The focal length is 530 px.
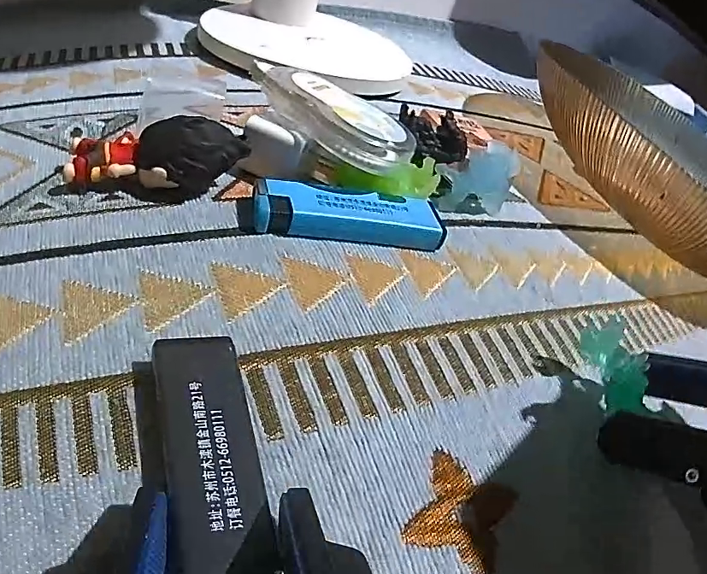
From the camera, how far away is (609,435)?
0.17 meters

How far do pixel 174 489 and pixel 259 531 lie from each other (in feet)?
0.07

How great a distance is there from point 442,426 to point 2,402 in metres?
0.14

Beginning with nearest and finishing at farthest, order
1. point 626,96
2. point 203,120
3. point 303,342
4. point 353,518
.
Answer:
point 353,518 < point 303,342 < point 203,120 < point 626,96

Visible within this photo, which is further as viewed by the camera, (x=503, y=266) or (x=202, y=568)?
(x=503, y=266)

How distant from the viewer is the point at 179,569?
0.10m

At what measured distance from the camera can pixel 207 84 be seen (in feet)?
0.96

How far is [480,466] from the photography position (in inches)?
6.24

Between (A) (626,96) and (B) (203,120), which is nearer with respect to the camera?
(B) (203,120)

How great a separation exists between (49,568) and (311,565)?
0.219ft

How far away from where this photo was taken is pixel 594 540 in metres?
0.15

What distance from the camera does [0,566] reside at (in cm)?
8.9

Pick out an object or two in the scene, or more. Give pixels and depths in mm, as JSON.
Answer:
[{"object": "doll", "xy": [157, 158], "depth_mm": 191}, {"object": "blue box", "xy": [350, 213], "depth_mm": 209}, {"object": "lamp", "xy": [301, 38], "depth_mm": 350}, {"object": "black box", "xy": [209, 447], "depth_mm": 120}, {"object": "round tin", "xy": [335, 114], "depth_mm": 206}]

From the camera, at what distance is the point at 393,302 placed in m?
0.20

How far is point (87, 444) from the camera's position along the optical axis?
0.12 metres

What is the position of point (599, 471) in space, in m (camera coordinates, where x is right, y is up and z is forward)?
(0.097, -0.063, 0.175)

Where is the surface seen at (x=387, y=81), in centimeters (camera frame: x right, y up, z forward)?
(2.9, 13.7, 33.3)

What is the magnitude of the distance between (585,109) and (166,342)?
0.921 feet
